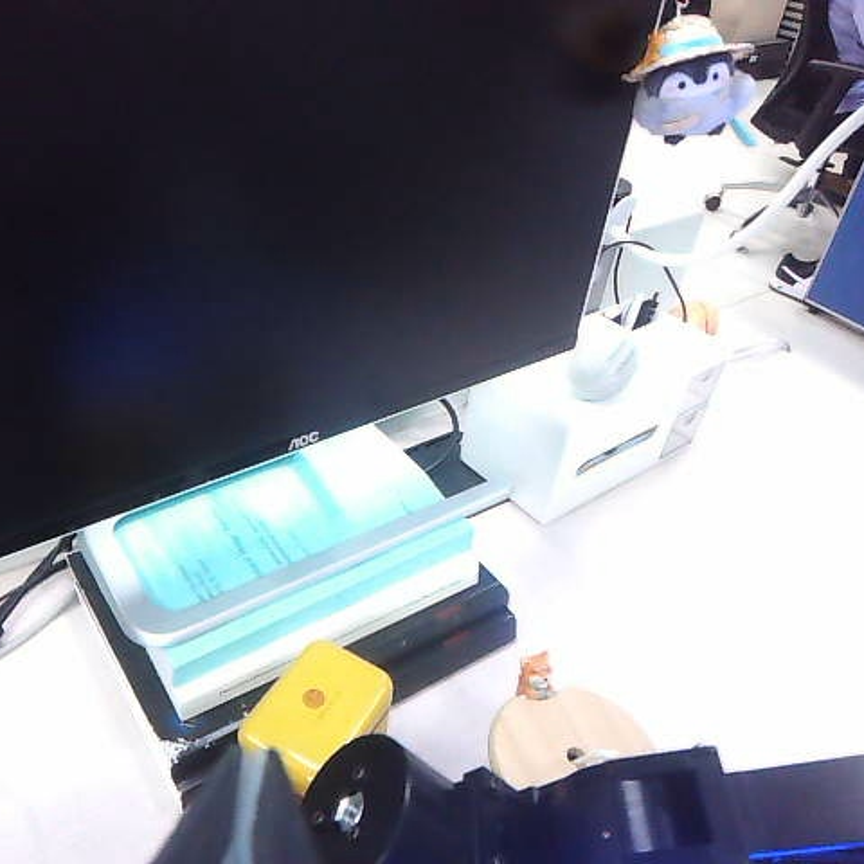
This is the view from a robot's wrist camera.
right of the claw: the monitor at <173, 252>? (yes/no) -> No
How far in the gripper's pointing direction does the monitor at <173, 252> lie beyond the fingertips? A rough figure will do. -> 0.35 meters
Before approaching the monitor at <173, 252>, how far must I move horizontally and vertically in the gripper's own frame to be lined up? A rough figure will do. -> 0.08 meters to the left, then 0.04 meters down
